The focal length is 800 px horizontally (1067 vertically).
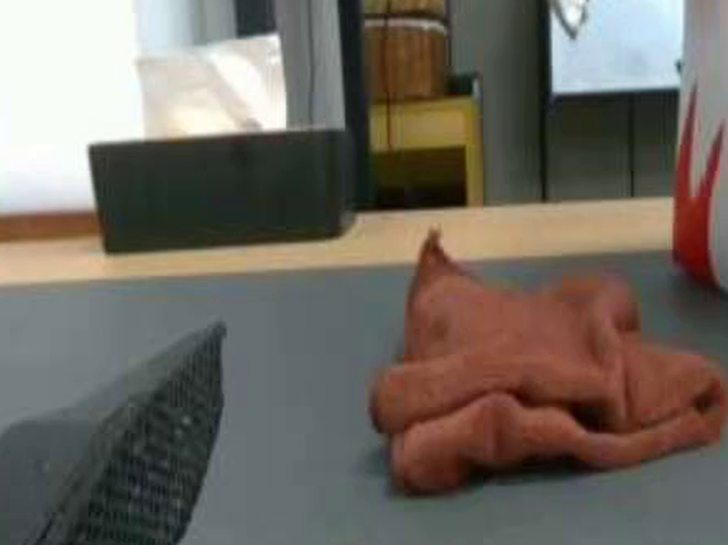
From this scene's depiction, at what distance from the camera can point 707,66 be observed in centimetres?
42.0

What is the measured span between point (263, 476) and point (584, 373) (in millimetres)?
124

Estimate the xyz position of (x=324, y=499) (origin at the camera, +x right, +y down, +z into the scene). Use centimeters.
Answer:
(-1.3, 6.1, 28.6)

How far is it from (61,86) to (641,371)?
806 mm

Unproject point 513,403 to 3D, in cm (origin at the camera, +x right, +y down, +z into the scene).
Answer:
(5.4, 3.5, 27.9)

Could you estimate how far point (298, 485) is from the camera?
0.300 m

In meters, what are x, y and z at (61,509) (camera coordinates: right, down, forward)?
(-0.029, 0.018, 0.084)

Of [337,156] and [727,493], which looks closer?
[727,493]

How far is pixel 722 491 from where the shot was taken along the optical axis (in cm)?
25.2

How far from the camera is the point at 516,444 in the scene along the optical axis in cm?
27.6

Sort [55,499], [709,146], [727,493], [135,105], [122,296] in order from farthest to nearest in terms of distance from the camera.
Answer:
[135,105] → [122,296] → [709,146] → [727,493] → [55,499]

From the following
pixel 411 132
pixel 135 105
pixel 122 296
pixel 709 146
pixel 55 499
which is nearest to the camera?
pixel 55 499

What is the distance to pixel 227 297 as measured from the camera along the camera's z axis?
1.936 ft

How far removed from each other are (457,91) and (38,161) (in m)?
1.825

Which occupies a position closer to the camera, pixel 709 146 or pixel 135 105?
pixel 709 146

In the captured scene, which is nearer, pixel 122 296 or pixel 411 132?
pixel 122 296

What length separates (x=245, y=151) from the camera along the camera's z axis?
2.490ft

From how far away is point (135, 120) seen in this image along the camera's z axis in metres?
0.943

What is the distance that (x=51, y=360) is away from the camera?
487 mm

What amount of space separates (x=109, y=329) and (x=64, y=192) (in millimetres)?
465

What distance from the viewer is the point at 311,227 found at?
2.520 ft

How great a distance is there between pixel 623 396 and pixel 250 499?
13.8 cm

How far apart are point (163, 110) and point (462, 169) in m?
1.724
